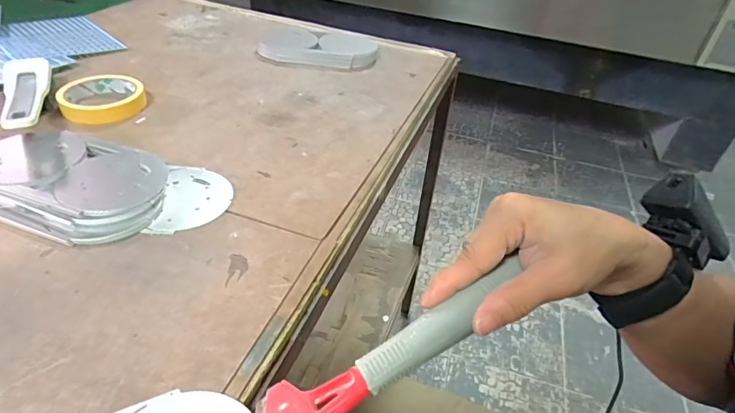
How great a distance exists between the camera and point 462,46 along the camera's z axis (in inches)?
66.73

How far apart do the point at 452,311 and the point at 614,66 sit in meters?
1.55

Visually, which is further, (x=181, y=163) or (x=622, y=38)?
(x=622, y=38)

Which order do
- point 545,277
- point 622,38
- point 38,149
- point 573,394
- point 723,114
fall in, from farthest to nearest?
1. point 723,114
2. point 622,38
3. point 573,394
4. point 38,149
5. point 545,277

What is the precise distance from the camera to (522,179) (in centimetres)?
180.7

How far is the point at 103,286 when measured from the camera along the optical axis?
0.36 meters

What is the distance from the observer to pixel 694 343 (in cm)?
32.6

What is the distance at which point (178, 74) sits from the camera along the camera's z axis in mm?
671

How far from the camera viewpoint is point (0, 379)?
29.0cm

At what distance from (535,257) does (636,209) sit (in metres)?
1.69

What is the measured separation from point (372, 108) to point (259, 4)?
1646mm

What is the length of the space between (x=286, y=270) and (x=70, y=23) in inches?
26.71

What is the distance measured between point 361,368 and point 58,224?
1.006 ft

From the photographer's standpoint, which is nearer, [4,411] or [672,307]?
[4,411]

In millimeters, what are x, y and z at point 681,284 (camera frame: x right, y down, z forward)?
(208, 52, 301)

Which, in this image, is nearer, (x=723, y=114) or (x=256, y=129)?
(x=256, y=129)

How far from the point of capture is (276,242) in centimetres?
40.8

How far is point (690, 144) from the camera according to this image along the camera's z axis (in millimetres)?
1693

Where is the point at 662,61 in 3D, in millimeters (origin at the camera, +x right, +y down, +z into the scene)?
(915, -450, 1408)

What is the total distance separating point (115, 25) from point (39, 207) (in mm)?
516

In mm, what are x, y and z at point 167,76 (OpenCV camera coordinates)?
(-290, -189, 659)

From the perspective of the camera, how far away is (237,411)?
0.28 meters

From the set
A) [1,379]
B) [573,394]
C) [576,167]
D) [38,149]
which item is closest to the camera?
[1,379]
